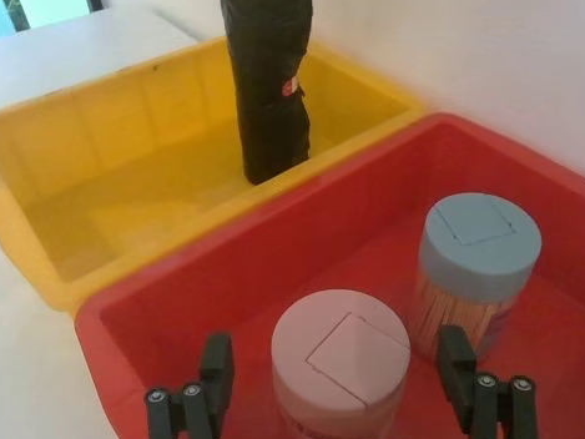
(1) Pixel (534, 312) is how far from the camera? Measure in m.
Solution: Estimated at 0.273 meters.
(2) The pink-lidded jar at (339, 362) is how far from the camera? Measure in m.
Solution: Estimated at 0.167 meters.
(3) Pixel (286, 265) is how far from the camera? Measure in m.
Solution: Estimated at 0.269 meters.
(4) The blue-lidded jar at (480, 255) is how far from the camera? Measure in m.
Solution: Estimated at 0.201 meters.
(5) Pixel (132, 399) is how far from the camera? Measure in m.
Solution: Estimated at 0.175 meters.
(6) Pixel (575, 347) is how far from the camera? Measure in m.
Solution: Estimated at 0.256 meters.
